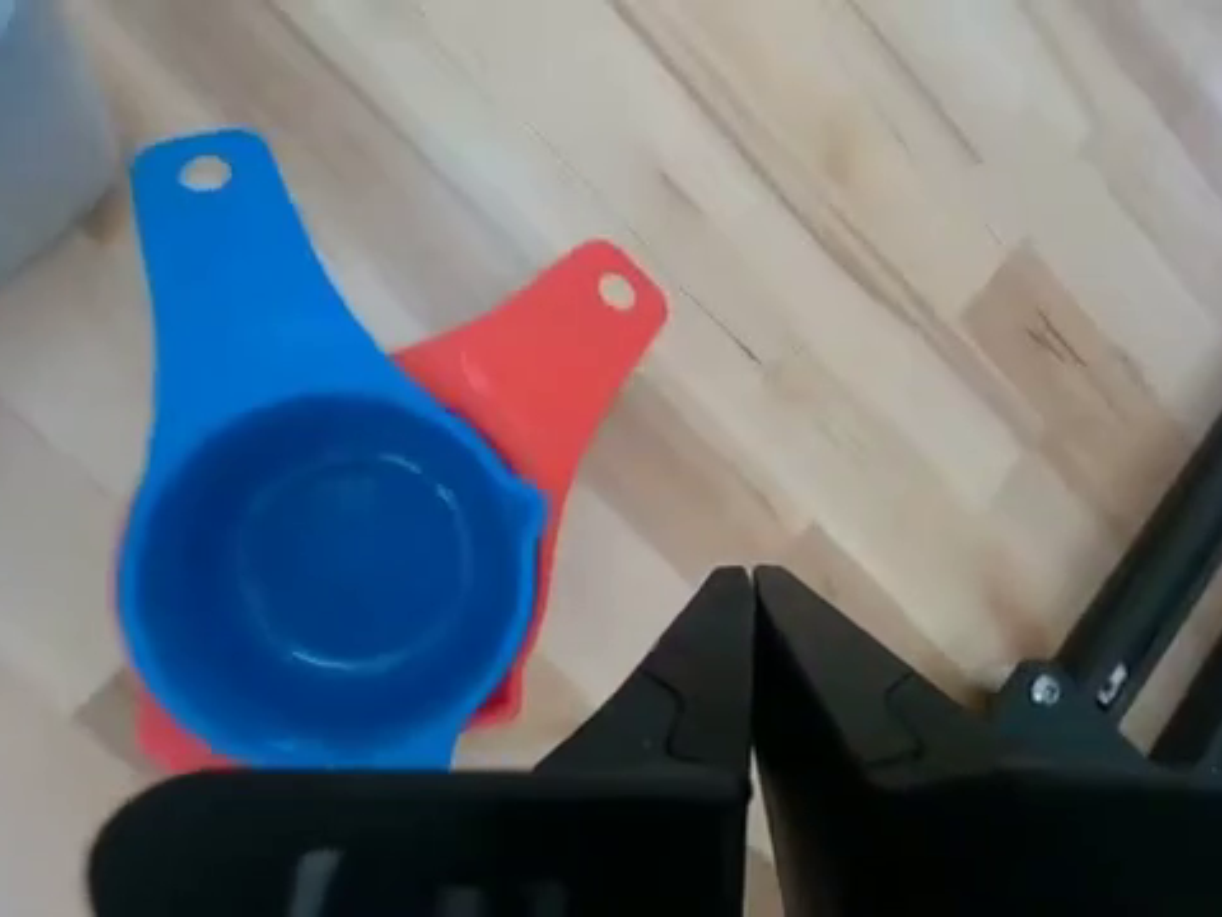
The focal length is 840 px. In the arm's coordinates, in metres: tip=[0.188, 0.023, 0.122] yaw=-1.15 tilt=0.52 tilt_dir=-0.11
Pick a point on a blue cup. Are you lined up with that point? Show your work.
Blue cup: pixel (334, 536)
Where the gripper would land: (576, 565)
Gap right in the image ≈ -0.064 m
Gap up in the image ≈ 0.008 m
Image right, in the arm's axes = (cos(yaw), sin(yaw)) = (cos(-1.15), sin(-1.15)) = (0.408, -0.913)
Image up, in the arm's axes = (-sin(yaw), cos(yaw)) = (0.913, 0.408)
Move = gap right × image right + gap up × image up = -0.064 × (0.408, -0.913) + 0.008 × (0.913, 0.408) = (-0.019, 0.062) m
Target = tip + move = (0.188, 0.023) + (-0.019, 0.062) = (0.169, 0.085) m
Distance to move = √((-0.019)² + 0.062²) = 0.065 m
Lined up (within 0.02 m)? 0.065 ≥ 0.02, so no
